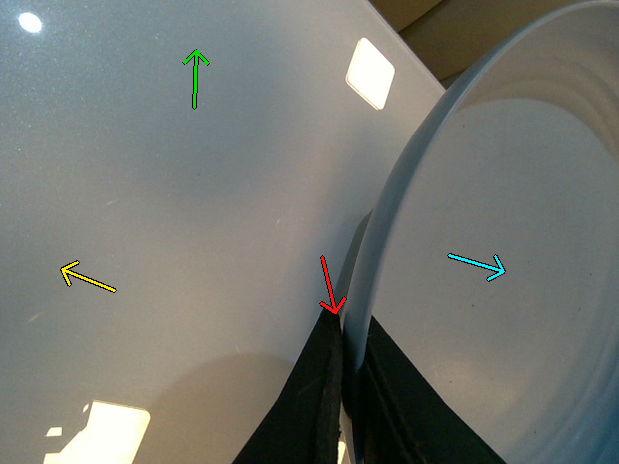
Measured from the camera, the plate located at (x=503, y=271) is 14.4 centimetres away.
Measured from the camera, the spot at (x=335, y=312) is 9.4 centimetres away.
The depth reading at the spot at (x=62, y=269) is 28.7 centimetres.
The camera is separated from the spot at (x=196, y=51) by 35.9 centimetres.
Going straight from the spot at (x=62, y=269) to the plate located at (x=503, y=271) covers 29.5 centimetres.
